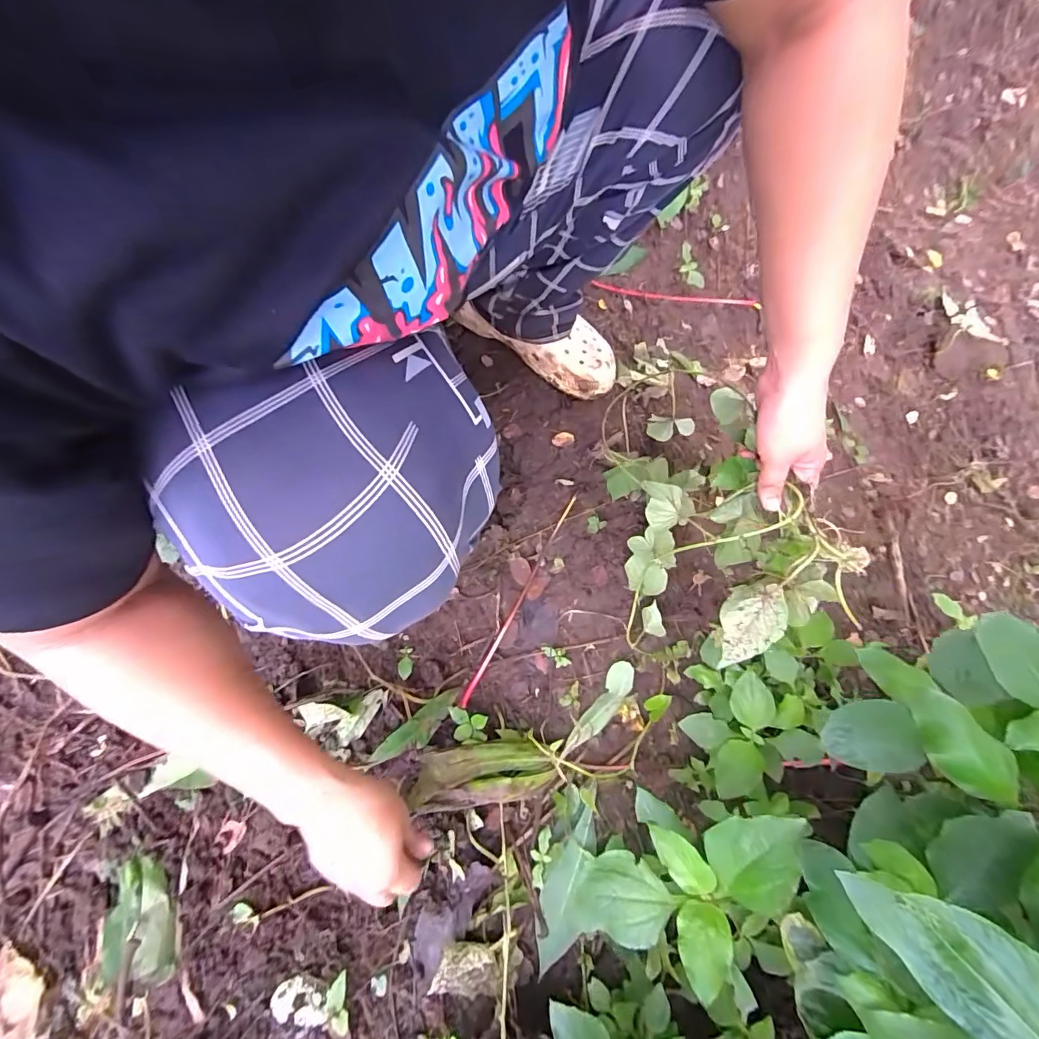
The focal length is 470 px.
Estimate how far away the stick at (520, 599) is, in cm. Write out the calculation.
Endpoints: (576, 497), (459, 708)
True size ≈ 30.3 cm
Size in the image = sqrt((576 - 459)^2 + (708 - 497)^2) = 241 px
Depth = focal length * true size / size in the image = 470 * 30.3 / 241 = 59.1 cm
